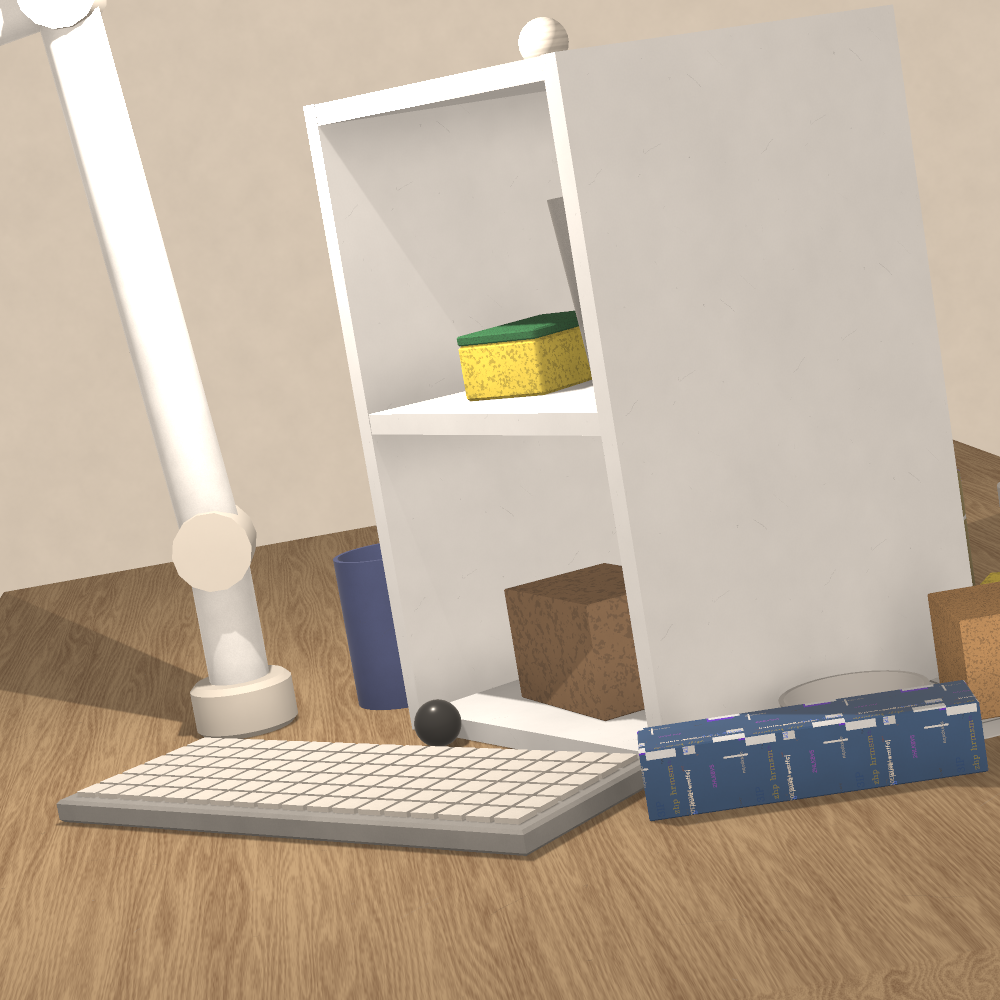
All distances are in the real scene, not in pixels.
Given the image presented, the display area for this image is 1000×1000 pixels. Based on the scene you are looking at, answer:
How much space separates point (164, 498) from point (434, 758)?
2644 millimetres

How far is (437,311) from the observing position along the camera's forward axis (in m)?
1.481

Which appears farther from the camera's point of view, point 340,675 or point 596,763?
point 340,675

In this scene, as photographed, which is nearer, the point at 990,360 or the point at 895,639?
the point at 895,639

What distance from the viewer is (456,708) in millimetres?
1439

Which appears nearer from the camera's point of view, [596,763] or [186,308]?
[596,763]

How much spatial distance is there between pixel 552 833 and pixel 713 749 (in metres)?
0.094

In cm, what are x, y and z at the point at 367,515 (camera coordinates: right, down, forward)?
(-22.5, 2.6, 394.5)

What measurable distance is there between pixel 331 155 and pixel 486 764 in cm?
39.4

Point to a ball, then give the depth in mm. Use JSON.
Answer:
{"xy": [542, 37], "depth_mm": 1452}

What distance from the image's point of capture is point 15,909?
1.247 m

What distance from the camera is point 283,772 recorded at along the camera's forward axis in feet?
4.495

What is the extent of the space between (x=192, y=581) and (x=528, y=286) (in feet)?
0.968

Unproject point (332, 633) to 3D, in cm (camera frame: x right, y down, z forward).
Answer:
(-13.4, 10.7, 185.2)

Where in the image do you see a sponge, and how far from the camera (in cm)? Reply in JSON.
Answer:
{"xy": [524, 358], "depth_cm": 139.5}

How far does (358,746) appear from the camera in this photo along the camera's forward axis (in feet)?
4.600

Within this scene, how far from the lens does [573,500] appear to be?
1.549m

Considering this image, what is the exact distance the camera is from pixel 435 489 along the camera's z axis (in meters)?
1.484

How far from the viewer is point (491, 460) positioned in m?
1.509
